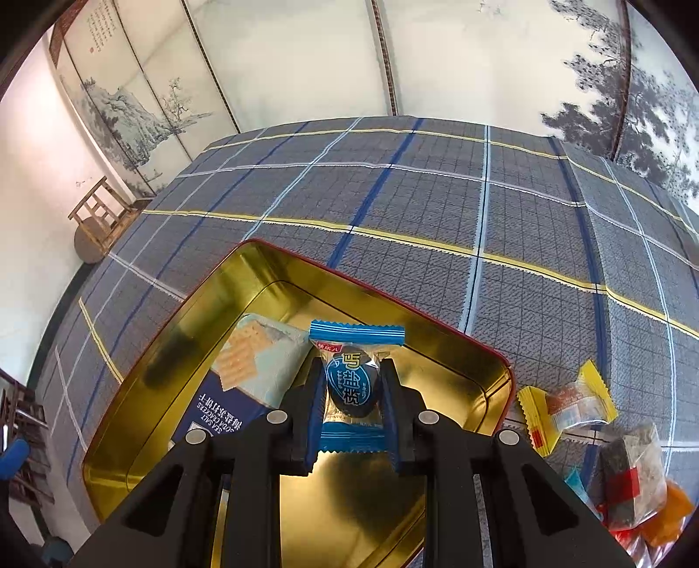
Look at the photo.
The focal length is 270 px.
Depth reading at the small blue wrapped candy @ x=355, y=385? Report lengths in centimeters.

That's 10.9 cm.

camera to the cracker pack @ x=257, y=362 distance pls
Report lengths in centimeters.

Around 15.2 cm.

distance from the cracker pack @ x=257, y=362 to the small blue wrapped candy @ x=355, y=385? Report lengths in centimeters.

Roughly 7.2 cm.

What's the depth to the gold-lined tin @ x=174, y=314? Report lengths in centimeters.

Its depth is about 14.3 cm.

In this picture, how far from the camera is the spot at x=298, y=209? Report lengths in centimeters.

The camera is 25.8 cm from the spot at x=298, y=209.

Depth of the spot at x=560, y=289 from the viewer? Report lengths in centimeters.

The camera is 15.2 cm from the spot at x=560, y=289.

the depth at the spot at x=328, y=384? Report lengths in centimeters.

I'd estimate 11.0 cm.

